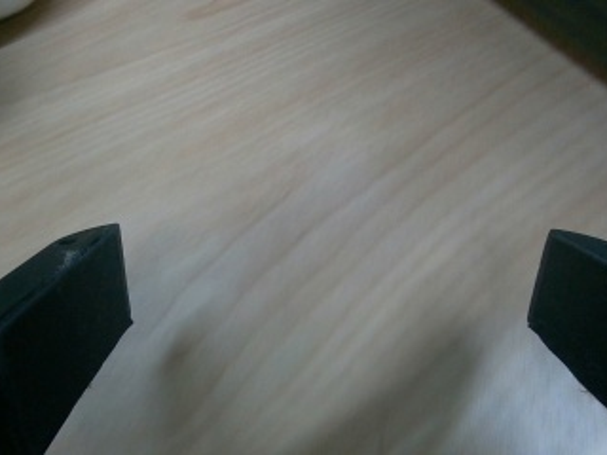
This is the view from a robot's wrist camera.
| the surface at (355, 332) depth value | 11.1 cm |
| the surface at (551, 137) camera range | 14.1 cm |
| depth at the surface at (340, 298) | 11.5 cm |
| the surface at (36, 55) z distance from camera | 15.5 cm |
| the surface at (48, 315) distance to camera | 6.2 cm |
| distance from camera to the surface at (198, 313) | 11.2 cm |
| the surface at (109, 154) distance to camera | 13.5 cm |
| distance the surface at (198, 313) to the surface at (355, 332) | 4.3 cm |
